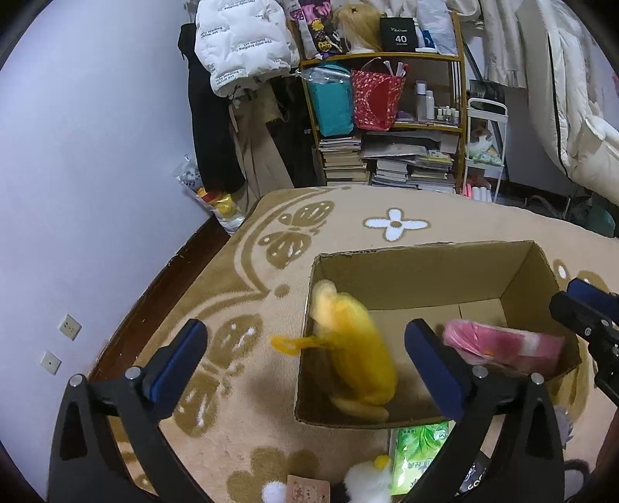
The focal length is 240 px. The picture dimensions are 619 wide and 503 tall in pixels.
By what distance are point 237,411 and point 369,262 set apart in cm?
22.2

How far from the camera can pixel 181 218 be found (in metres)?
1.09

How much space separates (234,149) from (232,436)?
1.02m

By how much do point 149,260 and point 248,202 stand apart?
571mm

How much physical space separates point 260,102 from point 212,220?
70.1 centimetres

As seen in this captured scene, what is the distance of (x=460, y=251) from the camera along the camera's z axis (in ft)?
0.63

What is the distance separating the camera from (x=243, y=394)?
0.783 ft

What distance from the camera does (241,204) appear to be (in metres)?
1.13

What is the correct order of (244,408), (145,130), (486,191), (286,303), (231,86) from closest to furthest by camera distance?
(244,408), (286,303), (231,86), (145,130), (486,191)

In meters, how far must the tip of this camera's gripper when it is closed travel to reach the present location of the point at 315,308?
0.05

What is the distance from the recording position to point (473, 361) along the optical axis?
18.4cm

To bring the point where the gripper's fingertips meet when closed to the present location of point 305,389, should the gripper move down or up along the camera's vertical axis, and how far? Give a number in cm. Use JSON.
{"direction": "down", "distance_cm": 6.0}

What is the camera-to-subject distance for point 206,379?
0.26 m

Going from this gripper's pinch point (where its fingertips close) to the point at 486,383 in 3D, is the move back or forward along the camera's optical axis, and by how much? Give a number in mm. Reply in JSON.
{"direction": "back", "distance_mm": 77}

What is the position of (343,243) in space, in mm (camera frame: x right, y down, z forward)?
(62, -16, 392)

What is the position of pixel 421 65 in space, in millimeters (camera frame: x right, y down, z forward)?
(549, -886, 771)

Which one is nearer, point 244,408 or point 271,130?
point 244,408

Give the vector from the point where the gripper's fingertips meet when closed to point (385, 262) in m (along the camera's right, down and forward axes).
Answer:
(0.075, -0.026, 0.084)

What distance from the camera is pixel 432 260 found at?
0.677 ft

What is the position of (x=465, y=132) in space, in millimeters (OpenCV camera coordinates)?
(675, -510, 749)

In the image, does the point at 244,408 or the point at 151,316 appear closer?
the point at 244,408

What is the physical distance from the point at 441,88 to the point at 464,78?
0.892 feet

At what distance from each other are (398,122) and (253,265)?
88.3 cm

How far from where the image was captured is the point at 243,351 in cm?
28.2

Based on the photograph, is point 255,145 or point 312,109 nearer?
point 312,109

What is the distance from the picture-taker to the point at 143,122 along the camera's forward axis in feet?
2.45

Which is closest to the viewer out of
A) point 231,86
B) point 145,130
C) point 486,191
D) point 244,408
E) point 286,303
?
point 244,408
